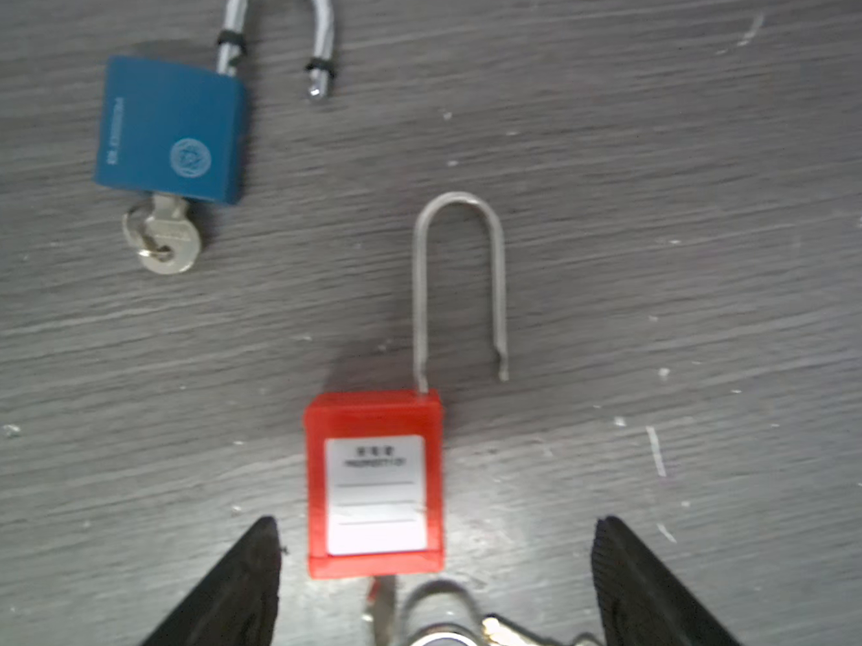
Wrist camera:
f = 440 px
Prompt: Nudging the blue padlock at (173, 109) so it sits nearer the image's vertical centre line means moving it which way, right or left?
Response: Right

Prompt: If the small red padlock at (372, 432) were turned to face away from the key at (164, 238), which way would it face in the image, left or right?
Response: Right

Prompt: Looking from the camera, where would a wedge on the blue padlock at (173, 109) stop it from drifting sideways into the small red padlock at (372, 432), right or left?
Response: Right

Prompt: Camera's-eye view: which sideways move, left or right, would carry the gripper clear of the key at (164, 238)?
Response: Right

